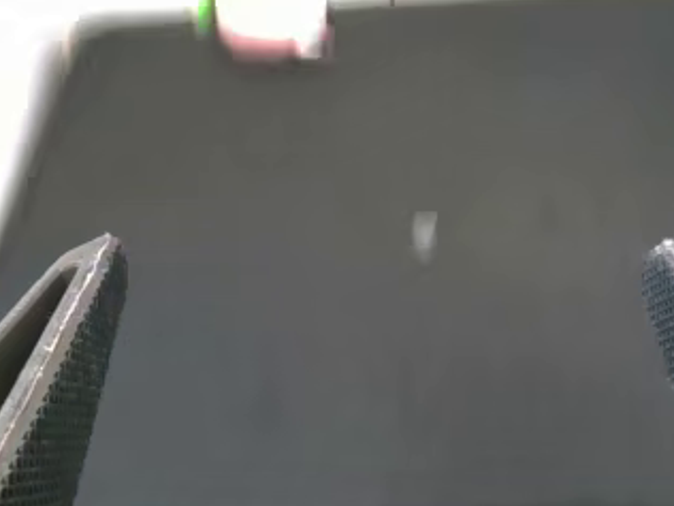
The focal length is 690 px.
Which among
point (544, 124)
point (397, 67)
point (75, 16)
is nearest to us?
point (544, 124)

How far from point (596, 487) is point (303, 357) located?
0.690ft

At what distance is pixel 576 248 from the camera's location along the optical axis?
543 mm

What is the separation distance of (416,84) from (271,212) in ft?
0.70

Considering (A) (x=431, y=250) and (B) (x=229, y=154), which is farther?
(B) (x=229, y=154)

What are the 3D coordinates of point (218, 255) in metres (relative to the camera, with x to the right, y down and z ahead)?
(-0.097, 0.002, 0.566)

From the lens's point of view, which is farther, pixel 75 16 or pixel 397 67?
pixel 75 16

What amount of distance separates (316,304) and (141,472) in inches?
6.88

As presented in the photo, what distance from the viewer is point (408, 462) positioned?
438 millimetres

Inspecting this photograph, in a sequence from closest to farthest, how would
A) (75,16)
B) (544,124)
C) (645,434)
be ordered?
(645,434) < (544,124) < (75,16)

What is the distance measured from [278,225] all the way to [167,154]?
14.9 centimetres

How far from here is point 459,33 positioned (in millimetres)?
745

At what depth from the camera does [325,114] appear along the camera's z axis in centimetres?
67.4

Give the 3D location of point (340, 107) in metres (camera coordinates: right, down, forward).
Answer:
(0.003, -0.140, 0.678)

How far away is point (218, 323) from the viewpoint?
52.1 centimetres

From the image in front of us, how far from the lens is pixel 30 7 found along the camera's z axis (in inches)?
29.63

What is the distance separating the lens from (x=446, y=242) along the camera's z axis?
558 mm

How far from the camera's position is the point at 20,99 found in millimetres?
700

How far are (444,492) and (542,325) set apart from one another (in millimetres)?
147

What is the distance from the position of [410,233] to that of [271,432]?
20.2 centimetres

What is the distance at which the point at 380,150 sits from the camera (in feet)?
2.08

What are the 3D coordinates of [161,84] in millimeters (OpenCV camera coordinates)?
(-185, -177, 730)

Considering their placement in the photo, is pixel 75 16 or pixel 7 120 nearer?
pixel 7 120
